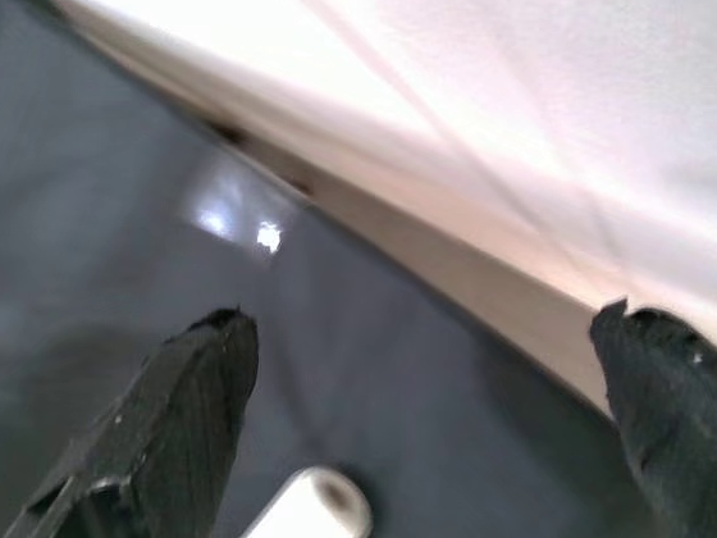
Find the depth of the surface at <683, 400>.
7cm.
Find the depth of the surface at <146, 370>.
8cm.
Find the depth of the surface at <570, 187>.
15cm.
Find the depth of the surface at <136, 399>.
7cm.
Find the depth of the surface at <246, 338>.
10cm.
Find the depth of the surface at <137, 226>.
29cm.
